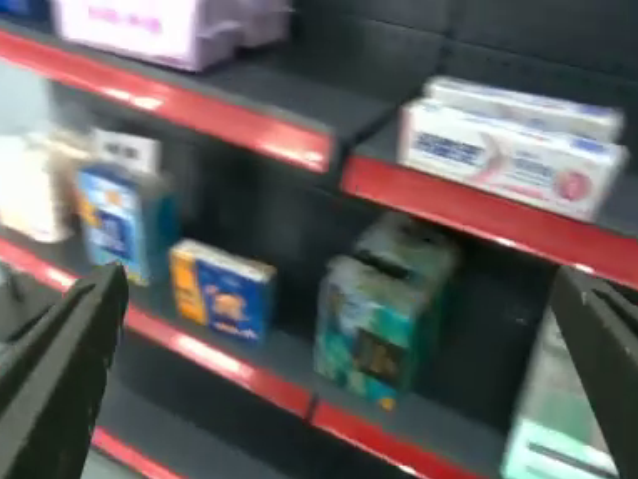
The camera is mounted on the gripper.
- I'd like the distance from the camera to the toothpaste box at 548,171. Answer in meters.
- 0.486 metres
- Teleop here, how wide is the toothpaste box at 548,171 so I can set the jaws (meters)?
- 0.063 metres
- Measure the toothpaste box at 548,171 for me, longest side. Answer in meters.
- 0.190 metres
